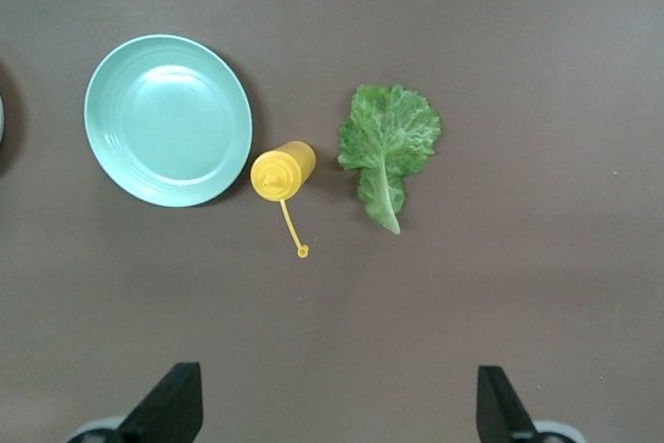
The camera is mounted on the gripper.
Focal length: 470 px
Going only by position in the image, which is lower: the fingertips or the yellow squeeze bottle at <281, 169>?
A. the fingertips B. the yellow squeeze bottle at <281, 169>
A
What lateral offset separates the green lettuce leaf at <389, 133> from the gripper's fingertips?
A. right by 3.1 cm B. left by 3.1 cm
A
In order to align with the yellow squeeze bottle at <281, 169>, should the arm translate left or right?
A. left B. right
A
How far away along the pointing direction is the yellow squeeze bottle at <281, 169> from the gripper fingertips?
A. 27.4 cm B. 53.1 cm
A
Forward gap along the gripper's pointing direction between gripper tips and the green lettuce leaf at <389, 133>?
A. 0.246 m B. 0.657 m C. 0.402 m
C
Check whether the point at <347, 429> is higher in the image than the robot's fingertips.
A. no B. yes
A
